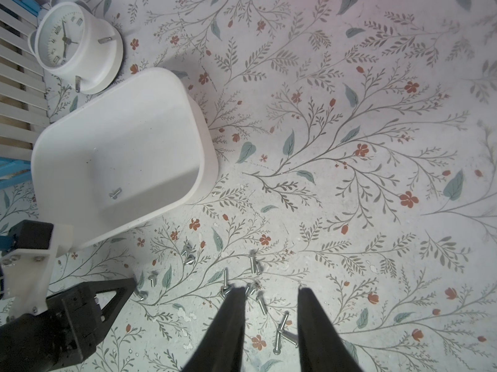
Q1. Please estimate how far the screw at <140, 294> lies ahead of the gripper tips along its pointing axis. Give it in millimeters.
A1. 146 mm.

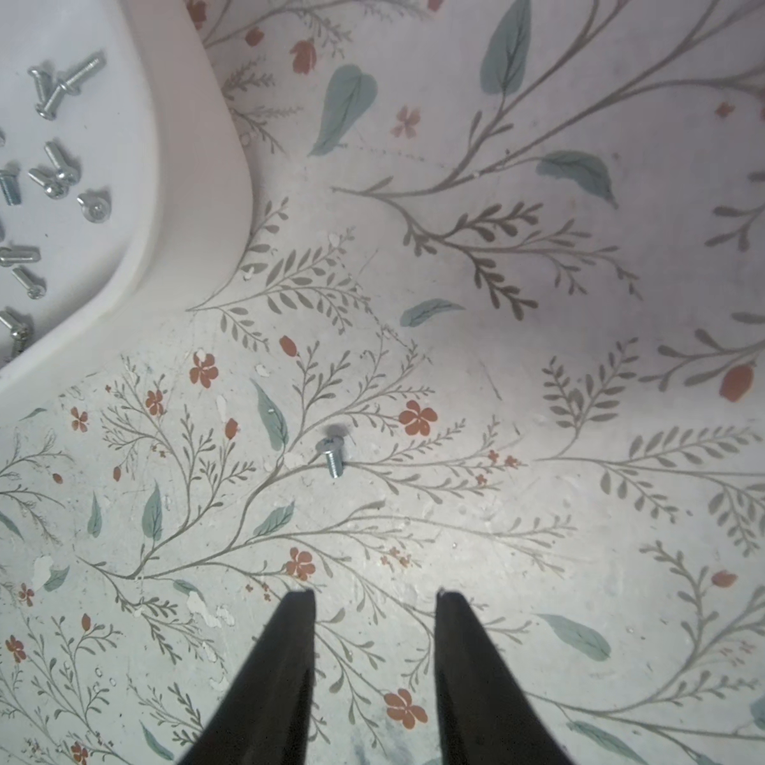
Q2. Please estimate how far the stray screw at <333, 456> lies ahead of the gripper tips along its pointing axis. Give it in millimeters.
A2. 83 mm.

